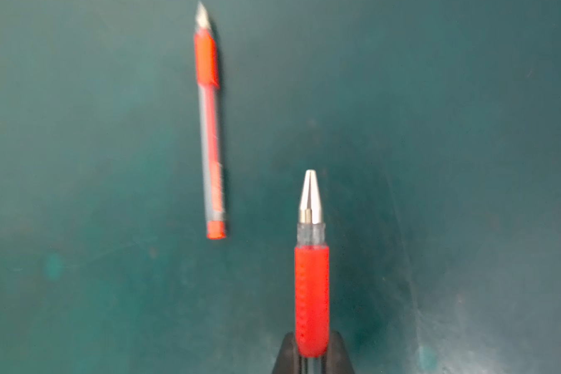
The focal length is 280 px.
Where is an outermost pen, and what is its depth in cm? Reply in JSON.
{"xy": [203, 33], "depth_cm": 17.4}
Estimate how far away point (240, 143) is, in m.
0.16
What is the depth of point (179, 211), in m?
0.16
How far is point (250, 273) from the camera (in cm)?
14.7
